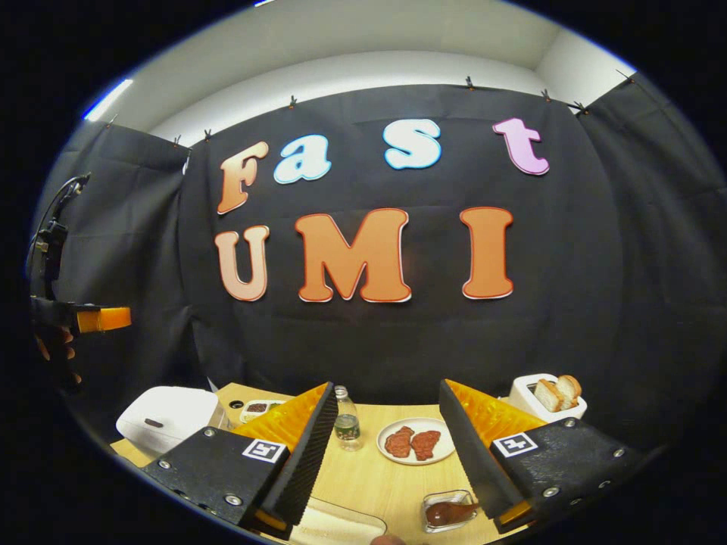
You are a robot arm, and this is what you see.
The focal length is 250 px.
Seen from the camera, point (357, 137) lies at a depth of 29 inches.
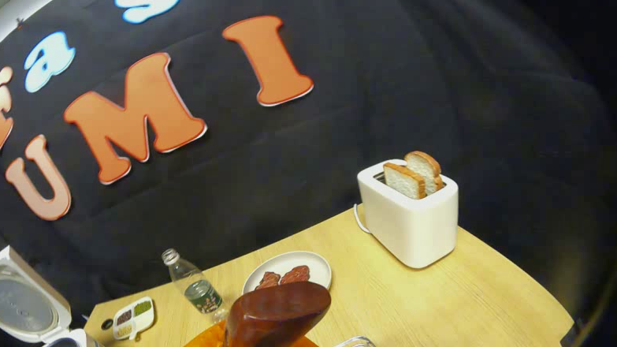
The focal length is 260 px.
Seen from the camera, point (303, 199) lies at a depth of 30 inches.
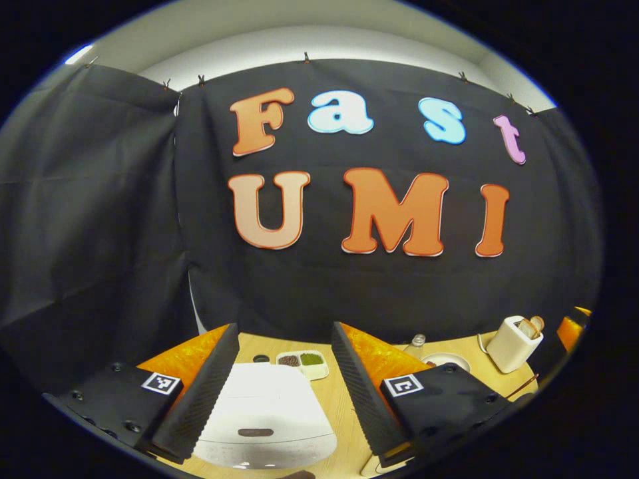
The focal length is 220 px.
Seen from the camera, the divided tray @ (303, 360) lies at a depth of 24 inches.
